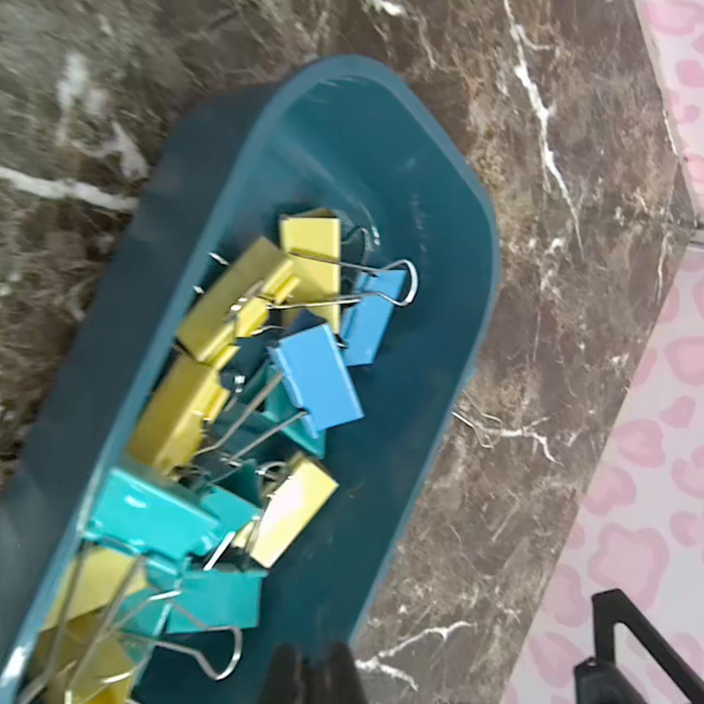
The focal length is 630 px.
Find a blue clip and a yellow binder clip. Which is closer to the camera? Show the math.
Blue clip: pixel (309, 361), depth ≈ 27.1 cm
Yellow binder clip: pixel (260, 280), depth ≈ 24.5 cm
Depths: 24.5 < 27.1
Closer: yellow binder clip
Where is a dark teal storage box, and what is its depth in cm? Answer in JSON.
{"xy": [322, 140], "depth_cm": 25.8}
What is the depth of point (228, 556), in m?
0.286
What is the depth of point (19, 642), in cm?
16.1
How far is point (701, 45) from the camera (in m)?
0.495
